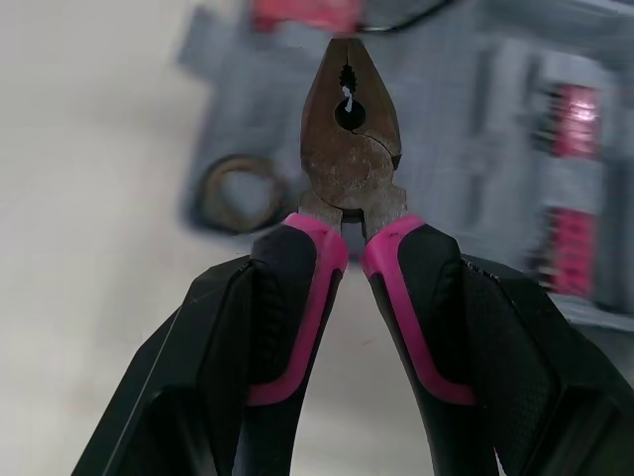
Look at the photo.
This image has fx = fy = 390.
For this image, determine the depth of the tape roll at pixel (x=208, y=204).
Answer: 0.197 metres
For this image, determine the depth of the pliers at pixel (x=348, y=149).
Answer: 0.108 metres
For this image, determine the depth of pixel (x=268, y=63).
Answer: 0.221 metres
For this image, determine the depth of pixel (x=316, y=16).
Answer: 0.222 metres
